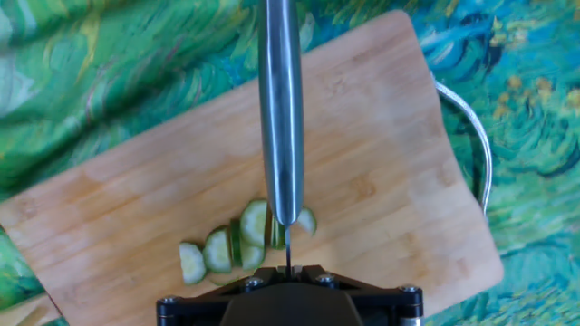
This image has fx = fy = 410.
I want to know how far the surface at <322, 51> is from the camera. Answer in cm. A rough figure will do. 30 cm.
What's the distance from my viewpoint to the surface at <146, 151>? Answer in cm. A rough figure will do. 30 cm.
the surface at <215, 117> further than 10 cm from cam Yes.
So is the surface at <376, 55> further from the camera than 13 cm, would you say? Yes.
I need to know: is the surface at <31, 72> over 23 cm from the camera? Yes.
